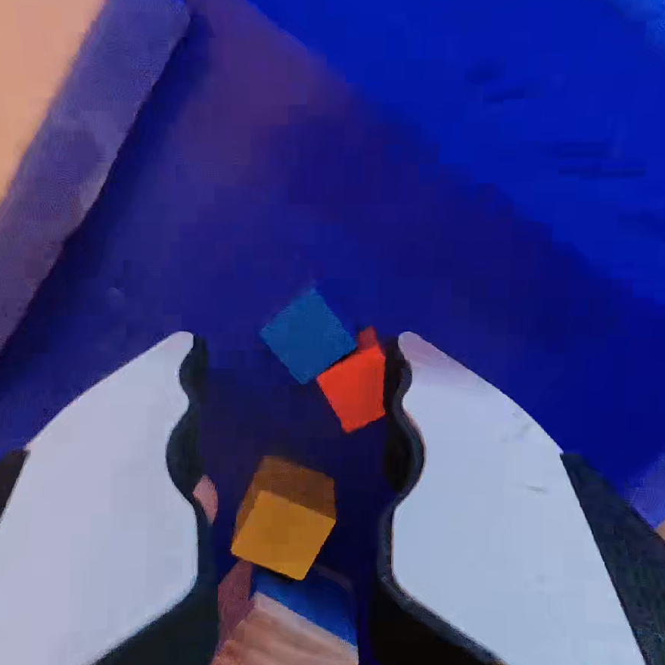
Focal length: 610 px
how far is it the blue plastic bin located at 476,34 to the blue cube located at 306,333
About 8.5 cm.
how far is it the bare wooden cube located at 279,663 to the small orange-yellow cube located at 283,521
About 4.4 cm.
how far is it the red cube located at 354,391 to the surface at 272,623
About 7.3 cm.
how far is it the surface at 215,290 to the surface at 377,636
About 12.8 cm.
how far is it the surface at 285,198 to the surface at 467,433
About 10.3 cm.
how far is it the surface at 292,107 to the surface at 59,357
About 10.4 cm.
